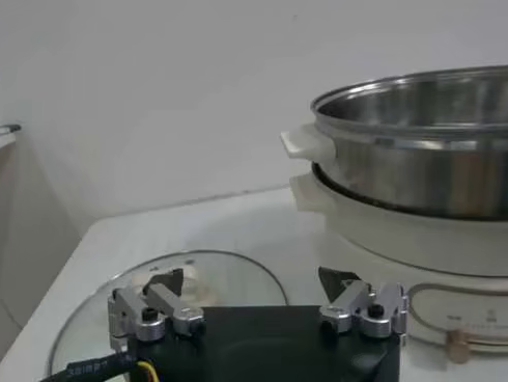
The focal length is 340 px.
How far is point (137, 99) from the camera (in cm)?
65.0
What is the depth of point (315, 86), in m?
0.66
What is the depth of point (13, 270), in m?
0.79
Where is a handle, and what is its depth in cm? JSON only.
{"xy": [308, 143], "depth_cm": 34.3}
